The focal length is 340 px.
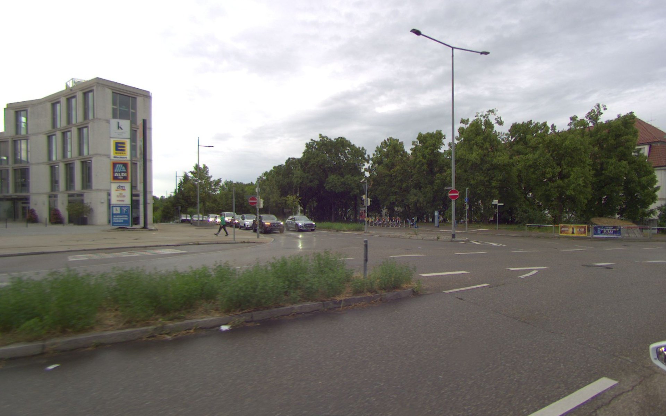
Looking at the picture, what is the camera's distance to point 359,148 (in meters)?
53.1

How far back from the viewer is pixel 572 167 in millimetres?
31344

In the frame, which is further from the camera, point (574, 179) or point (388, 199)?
point (388, 199)

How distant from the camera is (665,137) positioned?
165 feet

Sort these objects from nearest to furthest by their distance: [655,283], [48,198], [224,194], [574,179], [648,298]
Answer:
[648,298], [655,283], [574,179], [48,198], [224,194]

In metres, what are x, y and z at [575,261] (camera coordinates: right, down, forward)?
(7.54, 1.55, 10.72)

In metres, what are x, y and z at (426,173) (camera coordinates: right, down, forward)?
(13.34, -5.16, 50.07)

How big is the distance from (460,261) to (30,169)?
59543 mm

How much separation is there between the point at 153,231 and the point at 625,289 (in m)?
27.1

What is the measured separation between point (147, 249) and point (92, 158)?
33.0 metres

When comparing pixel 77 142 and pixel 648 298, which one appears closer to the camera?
pixel 648 298

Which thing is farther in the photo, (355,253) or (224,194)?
(224,194)

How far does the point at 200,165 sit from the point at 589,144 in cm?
4345

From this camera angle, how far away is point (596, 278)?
26.4ft

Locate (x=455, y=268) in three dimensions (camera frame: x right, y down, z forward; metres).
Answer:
(3.20, 1.49, 9.13)

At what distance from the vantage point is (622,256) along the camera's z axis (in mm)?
11929

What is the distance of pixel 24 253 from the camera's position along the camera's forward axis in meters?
13.4

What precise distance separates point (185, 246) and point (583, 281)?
48.3ft

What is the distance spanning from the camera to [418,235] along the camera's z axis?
2122 cm

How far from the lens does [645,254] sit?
12.7 m

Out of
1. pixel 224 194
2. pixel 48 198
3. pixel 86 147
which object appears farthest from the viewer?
pixel 224 194

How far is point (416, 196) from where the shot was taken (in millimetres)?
44453

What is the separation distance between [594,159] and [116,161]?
4837 cm
